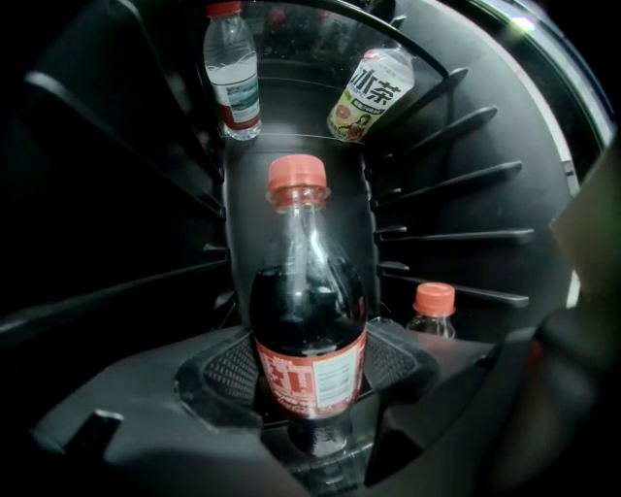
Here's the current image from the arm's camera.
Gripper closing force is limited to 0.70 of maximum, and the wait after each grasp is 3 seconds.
Input: How far away from the viewer does the point at (263, 149) sit, in centimeters?
Output: 23.1 cm
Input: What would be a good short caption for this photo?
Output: Gripper camera view of several drinks
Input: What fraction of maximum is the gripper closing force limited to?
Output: The closing force is limited to 0.70 of maximum.
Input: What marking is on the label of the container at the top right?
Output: It has large dark Chinese characters on a white background.
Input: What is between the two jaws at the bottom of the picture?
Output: a bottle of dark liquid
Input: How much distance separates the camera from the soda bottle at pixel (309, 319), in centimeters?
Output: 5.7 cm
